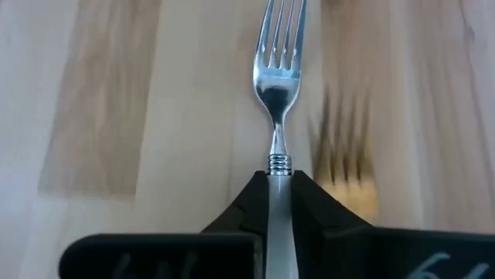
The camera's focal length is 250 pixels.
1. Does the gold fork located at 348,167 sit within 2 inches of the gripper's aim axis?
Yes
2. Looking at this image, would you say the silver fork located at 278,85 sits within 5 inches of the gripper's fingertips in a direct line?
Yes
